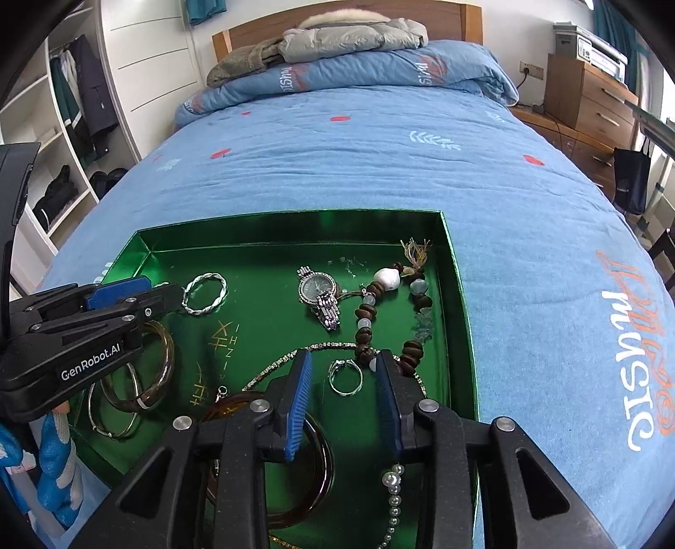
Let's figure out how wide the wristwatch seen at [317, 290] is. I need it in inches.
0.9 in

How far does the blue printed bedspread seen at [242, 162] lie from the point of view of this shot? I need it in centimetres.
35.7 cm

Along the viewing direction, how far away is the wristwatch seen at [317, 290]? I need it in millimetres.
160 mm

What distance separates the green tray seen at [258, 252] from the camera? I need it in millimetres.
206 mm

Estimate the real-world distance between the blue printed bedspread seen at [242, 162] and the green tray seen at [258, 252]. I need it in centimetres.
24.4 cm

